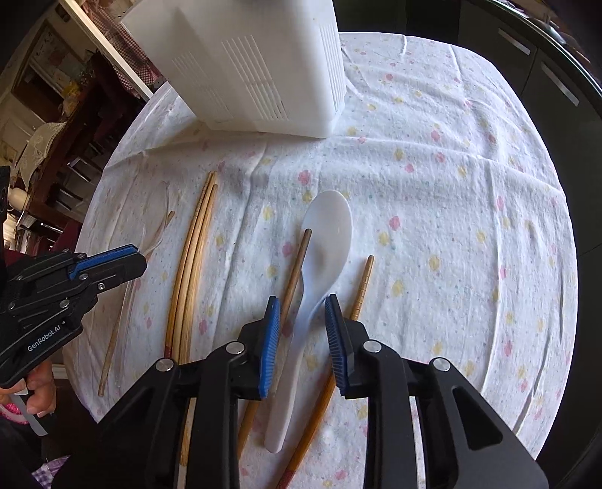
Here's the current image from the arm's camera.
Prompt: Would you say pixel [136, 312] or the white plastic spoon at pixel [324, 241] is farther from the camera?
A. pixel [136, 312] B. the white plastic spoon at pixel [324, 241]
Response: A.

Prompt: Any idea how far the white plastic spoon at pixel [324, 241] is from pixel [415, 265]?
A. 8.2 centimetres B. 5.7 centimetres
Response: B.

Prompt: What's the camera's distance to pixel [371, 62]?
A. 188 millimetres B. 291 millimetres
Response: A.

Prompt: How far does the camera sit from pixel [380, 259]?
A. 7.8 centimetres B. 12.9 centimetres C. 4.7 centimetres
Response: B.

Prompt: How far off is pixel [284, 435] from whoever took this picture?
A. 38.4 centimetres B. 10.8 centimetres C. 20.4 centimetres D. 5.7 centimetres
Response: B.

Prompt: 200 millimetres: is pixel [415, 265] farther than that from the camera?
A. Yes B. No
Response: B.

